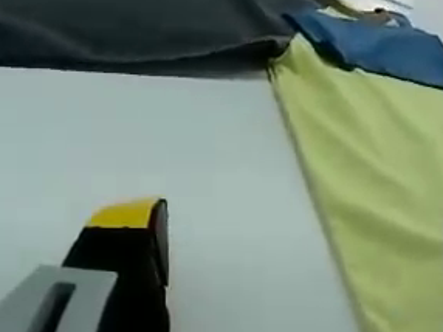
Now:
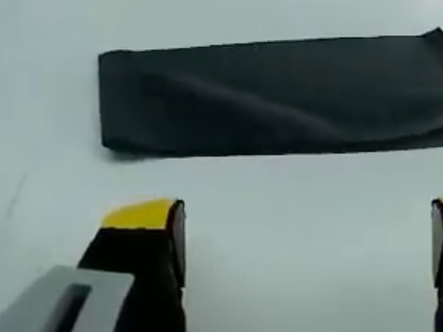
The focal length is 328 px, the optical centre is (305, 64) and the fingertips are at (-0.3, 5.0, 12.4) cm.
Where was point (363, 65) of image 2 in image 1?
[143, 6]
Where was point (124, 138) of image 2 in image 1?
out of view
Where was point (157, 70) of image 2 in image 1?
out of view
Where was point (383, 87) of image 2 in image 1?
[154, 23]
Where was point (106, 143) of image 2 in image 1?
out of view
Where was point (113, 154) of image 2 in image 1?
out of view
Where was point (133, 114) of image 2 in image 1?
out of view
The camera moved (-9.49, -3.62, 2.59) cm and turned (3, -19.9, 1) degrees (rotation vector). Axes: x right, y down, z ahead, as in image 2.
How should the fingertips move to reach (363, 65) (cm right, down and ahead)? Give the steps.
In image 1: (143, 6)
Lens distortion: too large to triangulate
Estimated depth ≈ 26.2 cm
Right of the camera = (x - centre x) * depth / focal length = (363 - 305) * 26.2 / 328 = 4.6 cm
Down from the camera = (y - centre y) * depth / focal length = (65 - 64) * 26.2 / 328 = 0.1 cm
From the fingertips = (right, down, depth) - fingertips = (4.6, 0.1, 26.2) - (-0.3, 5.0, 12.4) = (4.9, -4.9, 13.8) cm
Between the fingers? no
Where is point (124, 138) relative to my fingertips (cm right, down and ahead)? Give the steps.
In image 1: out of view, so can't triangulate
Estimated depth ≈ 14.7 cm
Right of the camera ≈ -9.3 cm
Down from the camera ≈ 3.8 cm
From the fingertips = (right, down, depth) - fingertips = (-9.3, 3.8, 14.7) - (-0.3, 5.0, 12.4) = (-9.0, -1.2, 2.3) cm
Between the fingers? no
